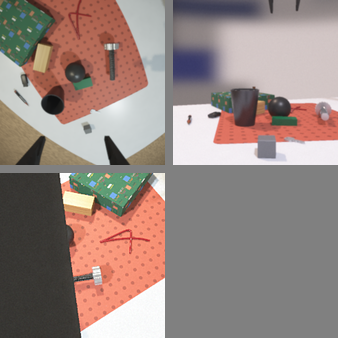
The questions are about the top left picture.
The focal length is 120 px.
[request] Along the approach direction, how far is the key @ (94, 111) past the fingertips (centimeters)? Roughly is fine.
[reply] Approximately 31 cm.
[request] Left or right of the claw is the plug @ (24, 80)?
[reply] Left.
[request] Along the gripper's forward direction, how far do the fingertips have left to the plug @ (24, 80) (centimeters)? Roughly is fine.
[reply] Approximately 30 cm.
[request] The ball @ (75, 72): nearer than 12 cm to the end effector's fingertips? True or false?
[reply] False.
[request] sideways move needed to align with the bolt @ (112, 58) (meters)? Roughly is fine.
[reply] Right 0.11 m.
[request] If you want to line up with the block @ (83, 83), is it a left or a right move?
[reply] Right.
